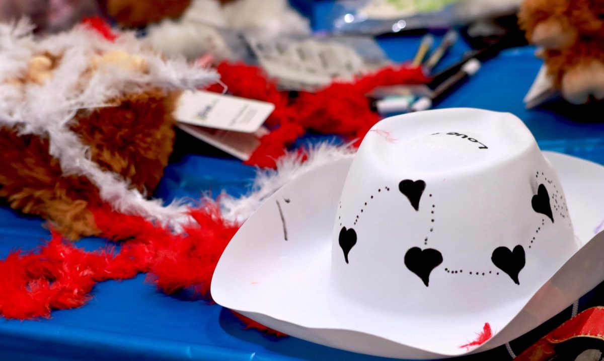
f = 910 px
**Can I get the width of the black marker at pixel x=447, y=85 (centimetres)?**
1.3 centimetres

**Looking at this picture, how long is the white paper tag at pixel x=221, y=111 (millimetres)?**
About 103 millimetres, I think.

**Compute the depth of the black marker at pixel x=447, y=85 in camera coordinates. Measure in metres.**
1.096 metres or so.

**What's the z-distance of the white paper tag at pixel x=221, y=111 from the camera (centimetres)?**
Roughly 101.6 centimetres.

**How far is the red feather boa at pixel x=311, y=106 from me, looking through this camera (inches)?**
I'd estimate 41.1 inches.

